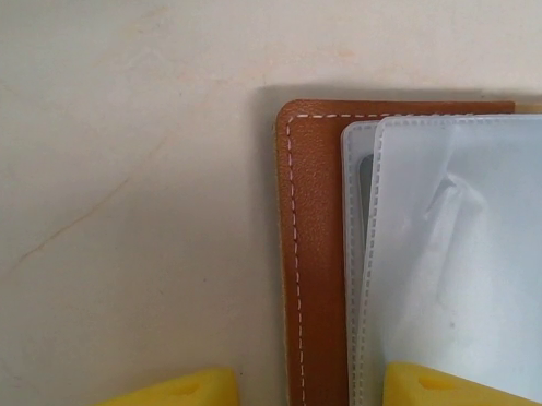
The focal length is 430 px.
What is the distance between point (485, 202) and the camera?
4.00 inches

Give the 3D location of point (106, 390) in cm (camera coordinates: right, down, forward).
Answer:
(-3.3, 3.8, 8.6)

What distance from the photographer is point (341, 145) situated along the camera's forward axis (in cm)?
9.2

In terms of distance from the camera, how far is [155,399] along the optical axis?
0.074 meters

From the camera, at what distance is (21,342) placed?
0.271 ft

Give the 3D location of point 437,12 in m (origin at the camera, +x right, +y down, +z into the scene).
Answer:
(0.039, -0.045, 0.100)

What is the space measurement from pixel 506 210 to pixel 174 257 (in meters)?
0.080

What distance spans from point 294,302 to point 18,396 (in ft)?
0.184

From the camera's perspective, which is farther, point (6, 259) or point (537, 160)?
point (537, 160)

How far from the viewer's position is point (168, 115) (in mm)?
87

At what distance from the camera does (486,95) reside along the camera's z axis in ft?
0.340

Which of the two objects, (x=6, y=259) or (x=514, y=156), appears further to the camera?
(x=514, y=156)

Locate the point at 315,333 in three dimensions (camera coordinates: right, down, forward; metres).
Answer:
(0.010, 0.029, 0.092)

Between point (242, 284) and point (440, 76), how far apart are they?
0.067 m

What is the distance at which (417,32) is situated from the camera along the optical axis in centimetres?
9.9

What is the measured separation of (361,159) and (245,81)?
0.097 ft

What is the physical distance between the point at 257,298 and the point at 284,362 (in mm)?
16

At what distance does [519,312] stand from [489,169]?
0.036m

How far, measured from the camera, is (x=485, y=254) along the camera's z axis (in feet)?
0.328

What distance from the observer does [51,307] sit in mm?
84
